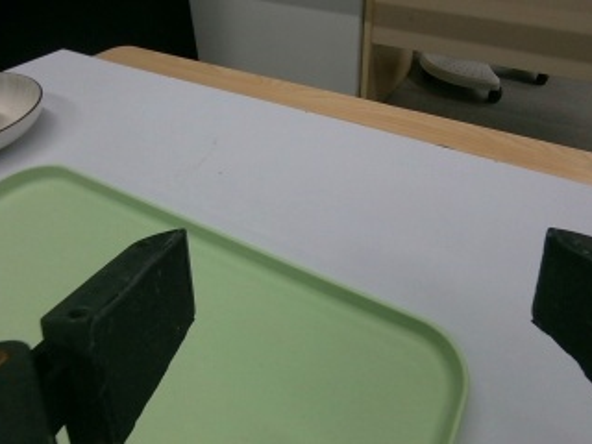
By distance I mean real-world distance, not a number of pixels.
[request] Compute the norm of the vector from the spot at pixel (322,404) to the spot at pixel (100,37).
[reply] Approx. 126.5 cm.
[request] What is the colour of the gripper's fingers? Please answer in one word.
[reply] Black
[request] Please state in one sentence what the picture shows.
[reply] The picture shows two gripper fingers above an empty light green tray on a white-covered table, with part of a bowl visible at the left edge.
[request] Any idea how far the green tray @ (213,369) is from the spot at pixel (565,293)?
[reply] Approx. 18.3 cm.
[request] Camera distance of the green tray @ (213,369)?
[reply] Approx. 22.1 cm.
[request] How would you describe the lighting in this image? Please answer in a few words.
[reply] Soft, even indoor lighting
